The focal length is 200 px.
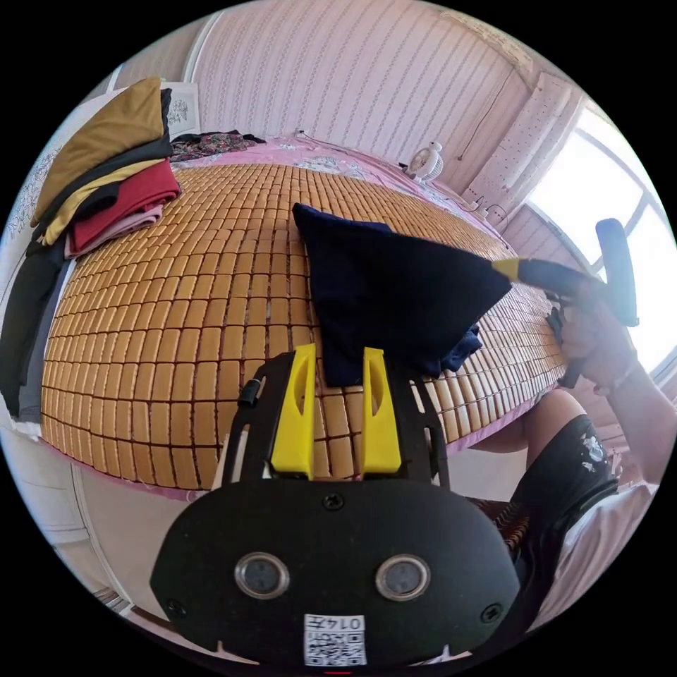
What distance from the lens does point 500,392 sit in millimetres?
346

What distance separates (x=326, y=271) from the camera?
0.30 metres

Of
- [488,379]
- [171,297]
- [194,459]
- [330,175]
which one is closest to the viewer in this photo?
[194,459]

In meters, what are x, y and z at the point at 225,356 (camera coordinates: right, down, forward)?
(-0.146, 0.014, 0.228)

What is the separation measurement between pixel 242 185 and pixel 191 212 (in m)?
0.21

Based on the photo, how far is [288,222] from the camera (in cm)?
40.4

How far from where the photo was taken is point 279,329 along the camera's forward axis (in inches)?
10.46

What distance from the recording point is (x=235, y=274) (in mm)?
291

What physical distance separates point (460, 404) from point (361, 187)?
881mm

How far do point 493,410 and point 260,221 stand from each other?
0.64m

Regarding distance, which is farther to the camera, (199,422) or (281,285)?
(281,285)

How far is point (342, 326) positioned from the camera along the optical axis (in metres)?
0.28

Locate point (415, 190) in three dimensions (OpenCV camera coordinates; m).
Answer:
(0.469, -0.973, 0.974)

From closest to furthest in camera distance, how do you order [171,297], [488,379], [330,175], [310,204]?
1. [171,297]
2. [488,379]
3. [310,204]
4. [330,175]

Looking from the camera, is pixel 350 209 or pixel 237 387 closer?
pixel 237 387

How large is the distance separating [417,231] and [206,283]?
0.66 m

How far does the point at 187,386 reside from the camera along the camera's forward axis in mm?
197

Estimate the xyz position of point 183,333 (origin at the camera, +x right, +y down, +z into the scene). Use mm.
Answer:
(-217, -17, 223)

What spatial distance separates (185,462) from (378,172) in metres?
1.55

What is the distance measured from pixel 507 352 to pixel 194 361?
2.197 ft

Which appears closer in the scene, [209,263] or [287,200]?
[209,263]

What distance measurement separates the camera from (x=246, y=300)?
27.3 centimetres

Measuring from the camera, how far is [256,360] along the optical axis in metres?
0.24
